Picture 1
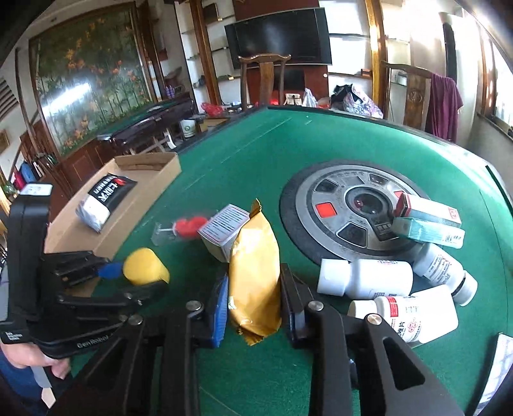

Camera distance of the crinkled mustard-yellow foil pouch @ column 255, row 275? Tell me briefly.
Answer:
Approximately 10.3 cm.
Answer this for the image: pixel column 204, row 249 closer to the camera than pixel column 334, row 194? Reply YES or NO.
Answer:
YES
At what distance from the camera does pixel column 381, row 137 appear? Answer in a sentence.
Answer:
That's 37.3 cm.
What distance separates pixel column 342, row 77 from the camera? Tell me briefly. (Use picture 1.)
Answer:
Close to 155.9 cm.
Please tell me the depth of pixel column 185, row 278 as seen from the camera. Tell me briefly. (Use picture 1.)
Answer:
Estimated at 18.5 cm.
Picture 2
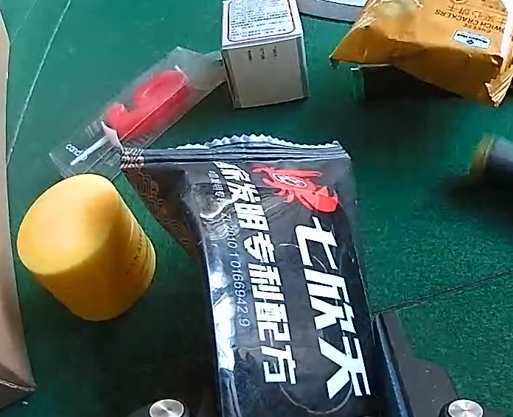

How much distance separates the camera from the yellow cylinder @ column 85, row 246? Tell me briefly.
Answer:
Looks like 12.7 cm.
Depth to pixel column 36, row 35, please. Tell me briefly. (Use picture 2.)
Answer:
Approximately 31.1 cm.
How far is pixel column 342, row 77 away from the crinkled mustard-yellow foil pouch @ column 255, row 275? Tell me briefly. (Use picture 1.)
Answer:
Just about 229.8 cm.
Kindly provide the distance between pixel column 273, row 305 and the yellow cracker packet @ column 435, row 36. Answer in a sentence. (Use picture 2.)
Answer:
That's roughly 11.5 cm.
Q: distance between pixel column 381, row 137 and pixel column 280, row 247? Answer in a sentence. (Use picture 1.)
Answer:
They're about 39.1 cm apart.
